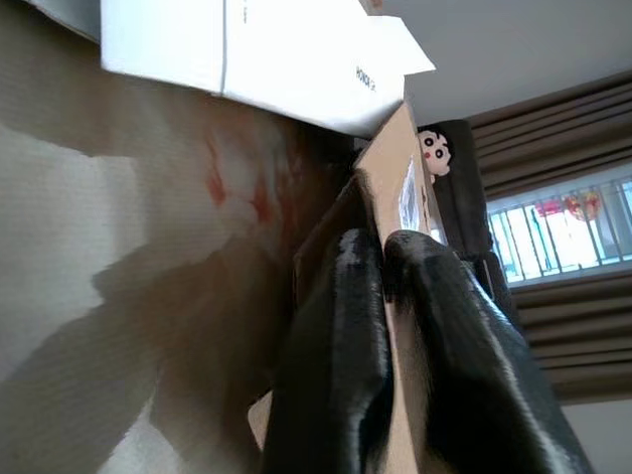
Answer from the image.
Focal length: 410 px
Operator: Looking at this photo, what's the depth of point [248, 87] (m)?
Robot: 0.101 metres
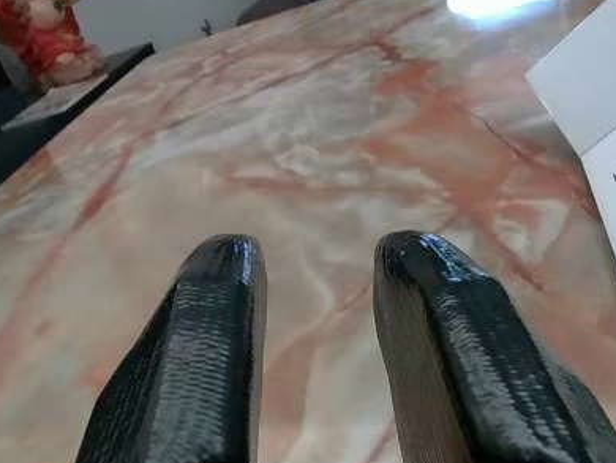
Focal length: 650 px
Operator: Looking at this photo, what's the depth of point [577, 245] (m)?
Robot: 0.240 metres
